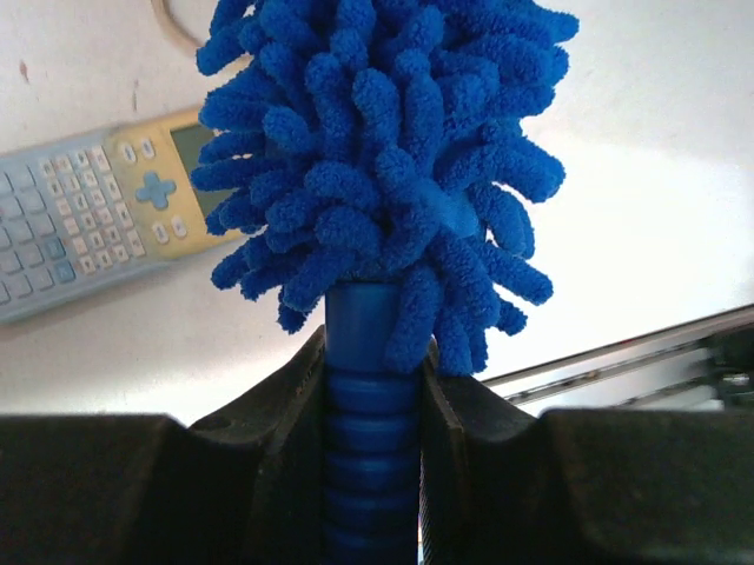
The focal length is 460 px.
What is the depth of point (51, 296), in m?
0.241
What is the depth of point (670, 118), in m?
0.371
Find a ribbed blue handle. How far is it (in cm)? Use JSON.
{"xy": [370, 497], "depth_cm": 10.3}
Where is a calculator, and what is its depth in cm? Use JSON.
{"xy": [100, 206], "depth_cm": 24.6}
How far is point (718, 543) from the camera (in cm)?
2.9
